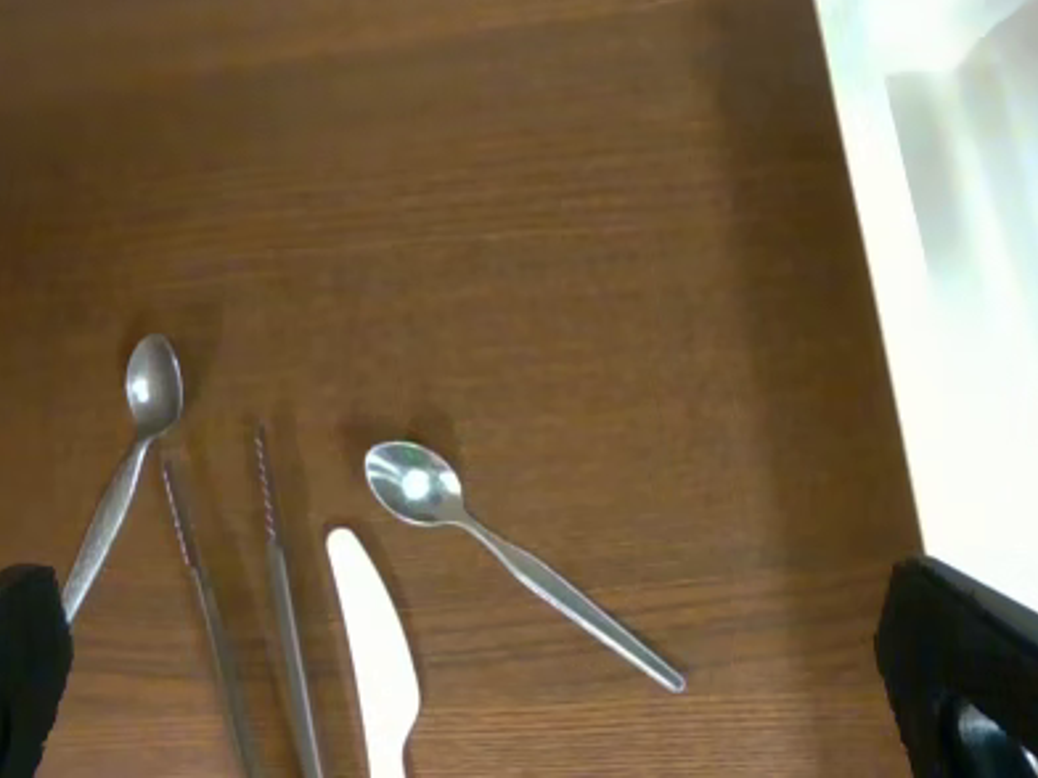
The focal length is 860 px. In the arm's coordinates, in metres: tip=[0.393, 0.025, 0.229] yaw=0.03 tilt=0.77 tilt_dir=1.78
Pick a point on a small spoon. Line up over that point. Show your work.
Small spoon: at (538, 578)
Going straight down, the gripper lands at: (585, 581)
Gap right in the image ≈ -0.018 m
Gap up in the image ≈ 0.002 m
Image right, in the arm's axes = (cos(yaw), sin(yaw)) = (cos(0.03), sin(0.03)) = (1.000, 0.030)
Image up, in the arm's axes = (-sin(yaw), cos(yaw)) = (-0.030, 1.000)
Move = gap right * image right + gap up * image up = -0.018 * (1.000, 0.030) + 0.002 * (-0.030, 1.000) = (-0.018, 0.001) m
Target = tip + move = (0.393, 0.025) + (-0.018, 0.001) = (0.375, 0.026) m
Distance to move = sqrt((-0.018)^2 + 0.001^2) = 0.018 m
Lined up to begin with (within 0.02 m)? 0.018 < 0.02, so yes
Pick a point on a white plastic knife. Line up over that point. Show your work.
White plastic knife: at (377, 673)
Going straight down, the gripper lands at: (585, 581)
Gap right in the image ≈ -0.079 m
Gap up in the image ≈ -0.034 m
Image right, in the arm's axes = (cos(yaw), sin(yaw)) = (cos(0.03), sin(0.03)) = (1.000, 0.030)
Image up, in the arm's axes = (-sin(yaw), cos(yaw)) = (-0.030, 1.000)
Move = gap right * image right + gap up * image up = -0.079 * (1.000, 0.030) + (-0.034) * (-0.030, 1.000) = (-0.078, -0.036) m
Target = tip + move = (0.393, 0.025) + (-0.078, -0.036) = (0.315, -0.011) m
Distance to move = sqrt((-0.078)^2 + (-0.036)^2) = 0.086 m
Lined up to begin with (within 0.02 m)? 0.086 >= 0.02, so no
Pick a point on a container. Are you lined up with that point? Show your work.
Container: at (1007, 223)
Going straight down, the gripper lands at: (585, 581)
Gap right in the image ≈ 0.164 m
Gap up in the image ≈ 0.131 m
Image right, in the arm's axes = (cos(yaw), sin(yaw)) = (cos(0.03), sin(0.03)) = (1.000, 0.030)
Image up, in the arm's axes = (-sin(yaw), cos(yaw)) = (-0.030, 1.000)
Move = gap right * image right + gap up * image up = 0.164 * (1.000, 0.030) + 0.131 * (-0.030, 1.000) = (0.160, 0.136) m
Target = tip + move = (0.393, 0.025) + (0.160, 0.136) = (0.553, 0.161) m
Distance to move = sqrt(0.160^2 + 0.136^2) = 0.210 m
Lined up (within 0.02 m)? 0.210 >= 0.02, so no
